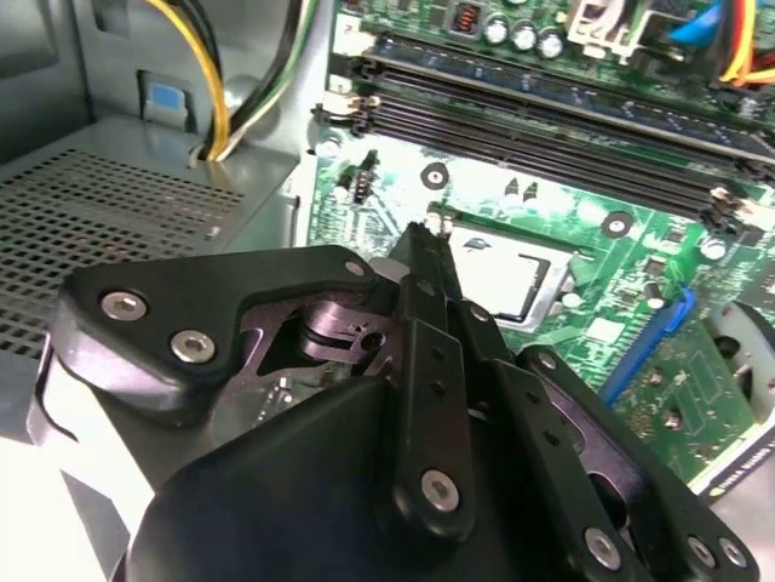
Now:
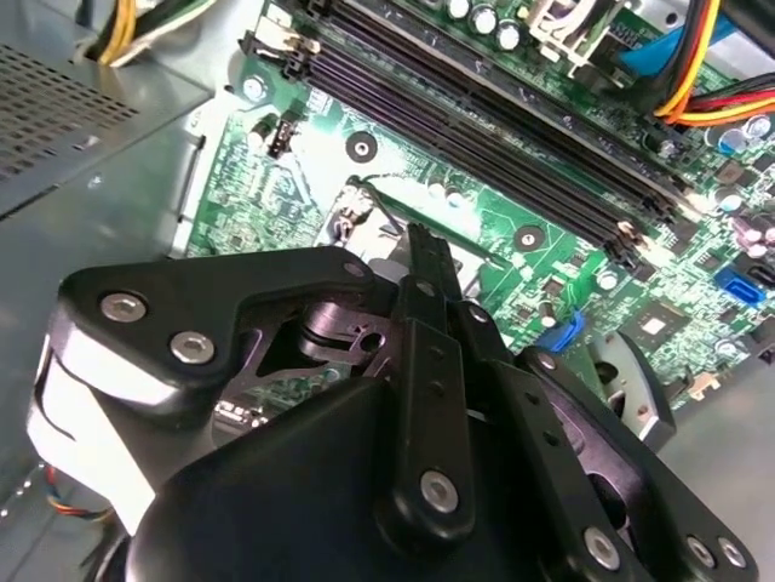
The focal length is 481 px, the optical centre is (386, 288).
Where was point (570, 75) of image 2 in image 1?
[623, 62]
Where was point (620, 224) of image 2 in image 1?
[713, 192]
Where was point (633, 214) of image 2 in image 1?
[727, 177]
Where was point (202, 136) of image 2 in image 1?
[297, 196]
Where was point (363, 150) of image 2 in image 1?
[437, 178]
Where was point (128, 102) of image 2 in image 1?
[235, 188]
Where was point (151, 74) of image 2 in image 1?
[249, 156]
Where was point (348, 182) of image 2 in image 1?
[429, 209]
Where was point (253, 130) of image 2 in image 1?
[338, 183]
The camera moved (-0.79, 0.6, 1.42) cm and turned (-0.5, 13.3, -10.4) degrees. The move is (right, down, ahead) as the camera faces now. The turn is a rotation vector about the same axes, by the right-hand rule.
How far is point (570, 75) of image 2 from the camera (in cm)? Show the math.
Match in image 1: (623, 62)
Lens distortion: small
Without the rotation = (623, 62) rotated by (0.5, -13.3, 10.4) degrees = (530, 110)
Disparity in x = 530 - 570 = -40 px
Pixels from centre = 530 - 386 = 144 px
Depth = (focal length * move right - pixels from centre * move ahead) / disparity = (481 * (-0.79) - 144 * 1.42) / (-40) = (-379.99 - 204.48) / (-40) = -584.47 / (-40) = 14.6 cm
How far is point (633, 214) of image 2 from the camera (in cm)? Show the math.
Match in image 1: (727, 177)
Lens distortion: small
Without the rotation = (727, 177) rotated by (0.5, -13.3, 10.4) degrees = (594, 233)
Disparity in x = 594 - 633 = -39 px
Pixels from centre = 594 - 386 = 208 px
Depth = (focal length * move right - pixels from centre * move ahead) / disparity = (481 * (-0.79) - 208 * 1.42) / (-39) = (-379.99 - 295.36) / (-39) = -675.35 / (-39) = 17.3 cm
